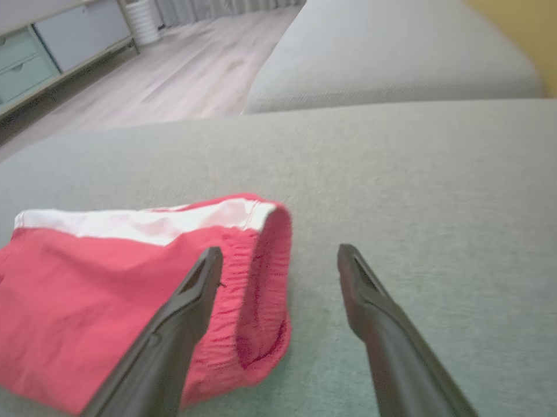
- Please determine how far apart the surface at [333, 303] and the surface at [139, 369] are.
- About 14.5 centimetres
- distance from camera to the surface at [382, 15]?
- About 75.2 centimetres
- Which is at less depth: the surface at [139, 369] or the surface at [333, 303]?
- The surface at [139, 369]
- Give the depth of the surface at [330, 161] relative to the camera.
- About 28.9 centimetres
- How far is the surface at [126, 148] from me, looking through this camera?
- About 40.5 centimetres
